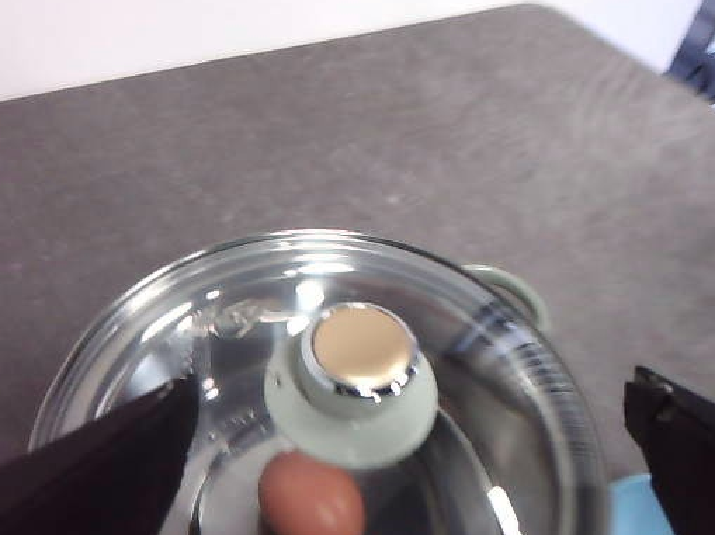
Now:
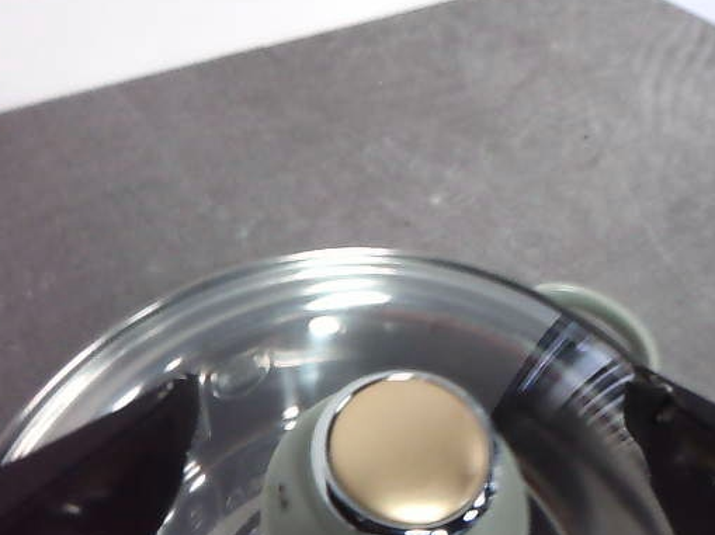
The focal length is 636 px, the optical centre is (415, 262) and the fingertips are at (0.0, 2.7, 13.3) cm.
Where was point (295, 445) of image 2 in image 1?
[287, 346]
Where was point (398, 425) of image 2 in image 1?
[356, 332]
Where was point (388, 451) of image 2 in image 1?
[349, 346]
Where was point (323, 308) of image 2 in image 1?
[303, 273]
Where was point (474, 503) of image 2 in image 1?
[400, 378]
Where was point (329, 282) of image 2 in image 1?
[308, 254]
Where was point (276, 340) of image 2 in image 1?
[265, 295]
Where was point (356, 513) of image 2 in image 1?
[328, 377]
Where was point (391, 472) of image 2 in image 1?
[350, 358]
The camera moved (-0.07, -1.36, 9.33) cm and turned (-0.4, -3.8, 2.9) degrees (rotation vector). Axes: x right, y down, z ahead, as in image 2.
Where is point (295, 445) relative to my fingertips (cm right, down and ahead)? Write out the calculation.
In image 1: (287, 346)
Lens distortion: small
With the camera's turn undone = (287, 346) rotated by (0.4, 3.8, -2.9) degrees = (335, 346)
Parallax in y = 346 - 445 = -99 px
Pixels from centre = 346 - 262 = 84 px
Depth = (focal length × move down - pixels from centre × move ahead) / parallax = (636 × (-1.36) - 84 × 9.33) / (-99) = (-864.96 - 783.72) / (-99) = -1648.68 / (-99) = 16.7 cm
Right of the camera = (x - centre x) × depth / focal length = (295 - 415) × 16.7 / 636 = -3.2 cm
Down from the camera = (y - centre y) × depth / focal length = (445 - 262) × 16.7 / 636 = 4.8 cm
From the fingertips = (right, down, depth) - fingertips = (-3.2, 4.8, 16.7) - (0.0, 2.7, 13.3) = (-3.2, 2.1, 3.4) cm
If I closed now, would that point be between the fingertips? no
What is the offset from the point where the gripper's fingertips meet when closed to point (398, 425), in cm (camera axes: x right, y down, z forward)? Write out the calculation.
In image 1: (356, 332)
Lens distortion: small
With the camera's turn undone = (356, 332) rotated by (0.4, 3.8, -2.9) degrees = (402, 329)
Parallax in y = 329 - 425 = -96 px
Pixels from centre = 329 - 262 = 67 px
Depth = (focal length × move down - pixels from centre × move ahead) / parallax = (636 × (-1.36) - 67 × 9.33) / (-96) = (-864.96 - 625.11) / (-96) = -1490.07 / (-96) = 15.5 cm
Right of the camera = (x - centre x) × depth / focal length = (398 - 415) × 15.5 / 636 = -0.4 cm
Down from the camera = (y - centre y) × depth / focal length = (425 - 262) × 15.5 / 636 = 4.0 cm
From the fingertips = (right, down, depth) - fingertips = (-0.4, 4.0, 15.5) - (0.0, 2.7, 13.3) = (-0.4, 1.3, 2.2) cm
If I closed now, would that point be between the fingertips? no
